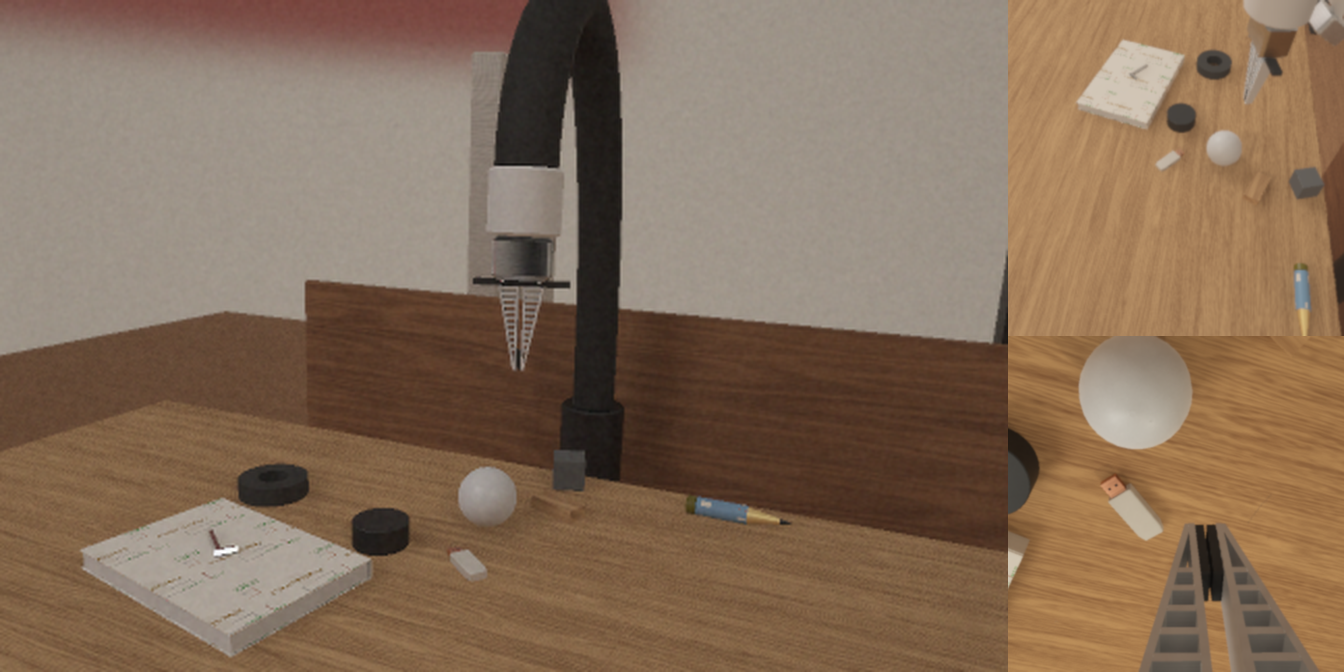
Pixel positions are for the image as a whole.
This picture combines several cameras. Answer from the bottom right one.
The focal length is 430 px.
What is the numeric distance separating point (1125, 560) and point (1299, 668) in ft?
0.83

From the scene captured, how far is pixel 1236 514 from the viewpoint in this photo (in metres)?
0.30

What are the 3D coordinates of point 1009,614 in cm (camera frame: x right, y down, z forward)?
(-13.5, 9.0, 34.8)

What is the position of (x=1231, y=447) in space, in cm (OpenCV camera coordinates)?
(3.4, -3.5, 26.9)

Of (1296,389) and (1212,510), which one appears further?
(1212,510)

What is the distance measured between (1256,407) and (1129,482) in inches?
3.64

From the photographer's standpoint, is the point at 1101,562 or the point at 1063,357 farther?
the point at 1101,562

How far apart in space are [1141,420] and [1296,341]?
92 mm

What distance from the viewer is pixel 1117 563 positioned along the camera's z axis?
12.58 inches

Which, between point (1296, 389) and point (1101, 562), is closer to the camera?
point (1296, 389)

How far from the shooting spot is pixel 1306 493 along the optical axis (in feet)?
0.95

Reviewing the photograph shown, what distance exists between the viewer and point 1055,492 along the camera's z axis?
28.4 centimetres

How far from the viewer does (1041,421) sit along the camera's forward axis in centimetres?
25.6

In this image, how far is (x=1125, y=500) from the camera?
279 mm

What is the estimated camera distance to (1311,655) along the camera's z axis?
15.08 inches

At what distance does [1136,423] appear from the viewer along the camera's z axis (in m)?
0.20
